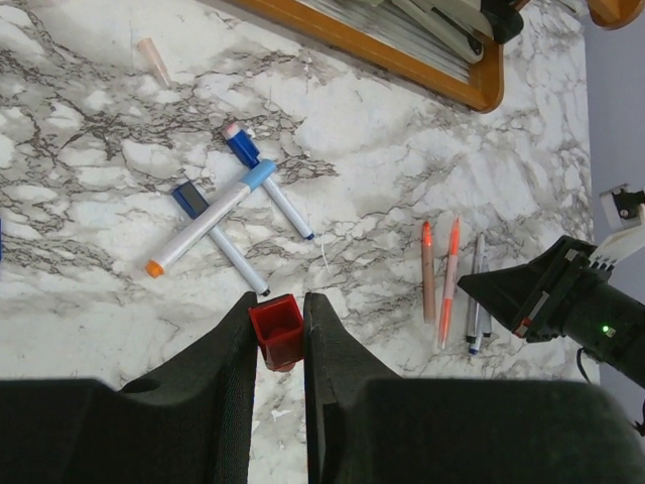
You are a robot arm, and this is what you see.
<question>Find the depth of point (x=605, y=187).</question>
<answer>29.8 inches</answer>
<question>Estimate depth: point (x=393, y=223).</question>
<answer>17.3 inches</answer>
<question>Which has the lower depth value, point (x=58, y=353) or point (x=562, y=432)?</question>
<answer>point (x=562, y=432)</answer>
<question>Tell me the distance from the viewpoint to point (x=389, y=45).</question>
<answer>17.2 inches</answer>
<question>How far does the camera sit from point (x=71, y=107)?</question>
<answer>10.4 inches</answer>
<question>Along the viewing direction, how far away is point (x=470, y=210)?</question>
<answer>20.5 inches</answer>
